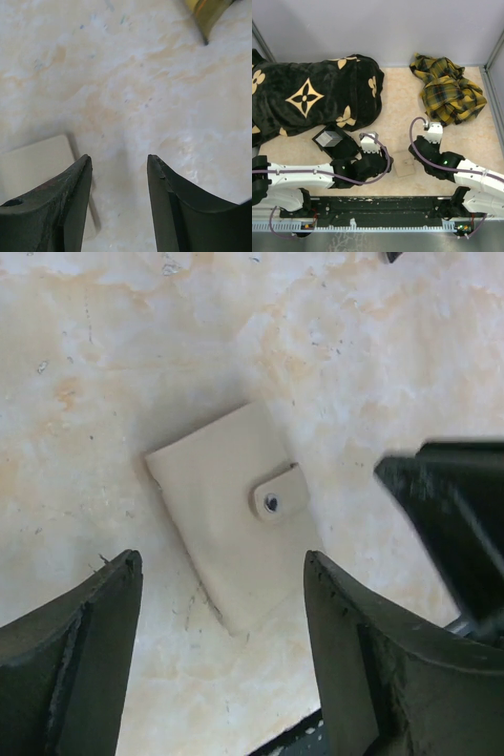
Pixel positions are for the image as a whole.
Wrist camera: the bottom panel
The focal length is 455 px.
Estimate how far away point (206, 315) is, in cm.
24.4
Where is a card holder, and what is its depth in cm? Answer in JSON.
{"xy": [232, 516], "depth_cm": 23.7}
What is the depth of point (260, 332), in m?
0.263
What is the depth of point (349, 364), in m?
0.302
